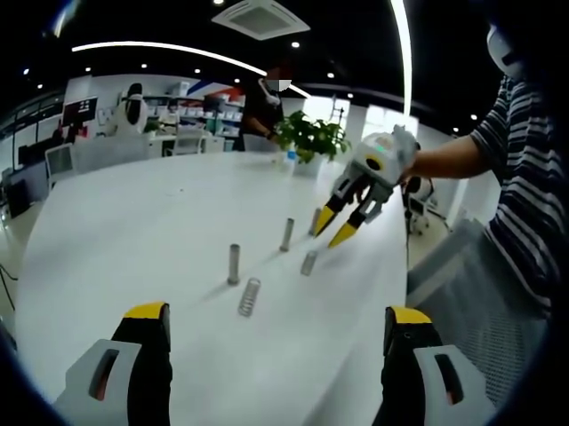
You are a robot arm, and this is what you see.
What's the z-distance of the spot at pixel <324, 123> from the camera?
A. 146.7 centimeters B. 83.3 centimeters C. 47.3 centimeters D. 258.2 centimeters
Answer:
B. 83.3 centimeters
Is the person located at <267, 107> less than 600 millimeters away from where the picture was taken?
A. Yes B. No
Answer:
B. No
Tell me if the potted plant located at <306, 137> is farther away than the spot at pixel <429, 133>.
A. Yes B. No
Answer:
B. No
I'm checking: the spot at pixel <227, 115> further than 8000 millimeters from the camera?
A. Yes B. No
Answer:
B. No
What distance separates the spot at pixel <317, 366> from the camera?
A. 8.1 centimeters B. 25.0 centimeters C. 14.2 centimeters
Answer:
C. 14.2 centimeters
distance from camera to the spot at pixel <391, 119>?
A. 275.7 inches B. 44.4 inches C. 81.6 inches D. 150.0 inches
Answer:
D. 150.0 inches
